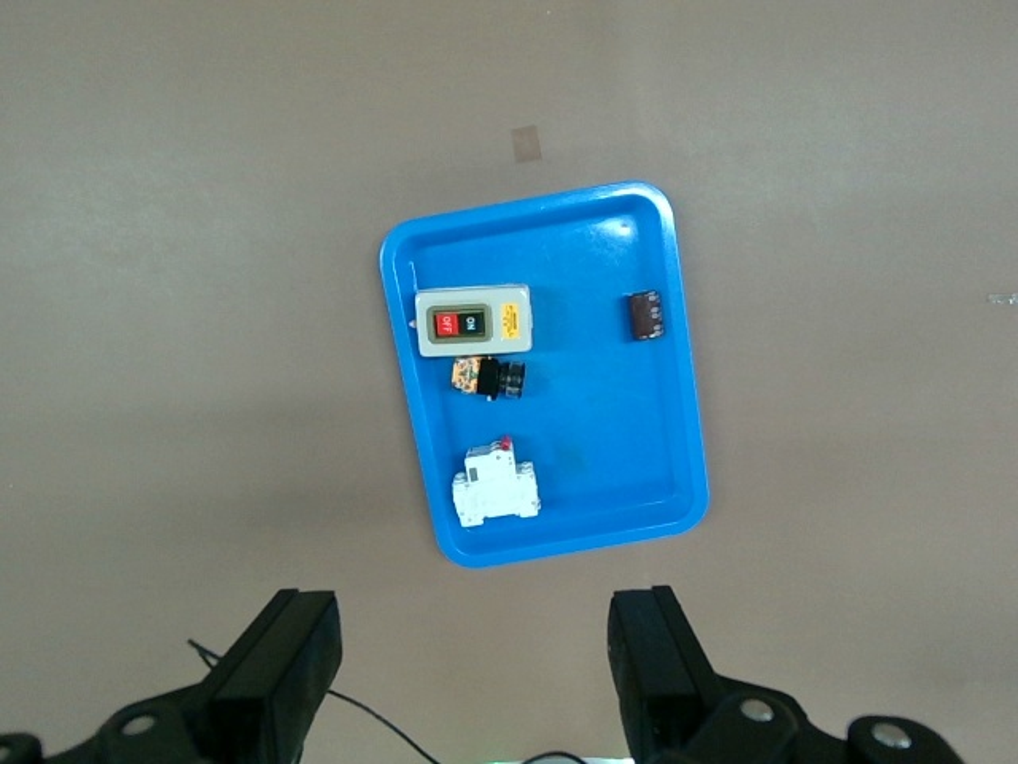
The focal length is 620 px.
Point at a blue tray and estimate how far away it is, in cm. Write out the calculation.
Pixel: (606, 414)
Opposite edges: (520, 201), (578, 550)
Span in pixels = √((578 - 520)² + (550 - 201)²) = 354 px
Physical span ≈ 33.2 cm
Depth = focal length · physical span / span in pixels = 620 · 33.2 / 354 = 58.1 cm
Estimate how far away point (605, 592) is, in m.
0.639
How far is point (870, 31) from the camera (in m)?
0.545
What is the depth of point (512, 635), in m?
0.647
